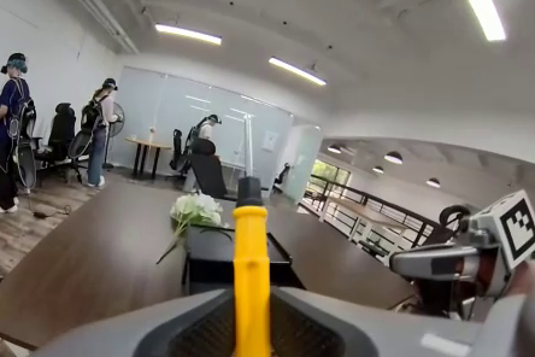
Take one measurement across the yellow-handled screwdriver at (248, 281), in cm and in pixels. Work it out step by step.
Physical size ~ 2.2 cm
Edge pixels: (234, 281), (270, 281)
Size in the image = 270 - 234 = 36 px
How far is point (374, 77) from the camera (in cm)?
279.4
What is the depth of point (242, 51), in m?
3.50
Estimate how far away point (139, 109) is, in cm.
347.3
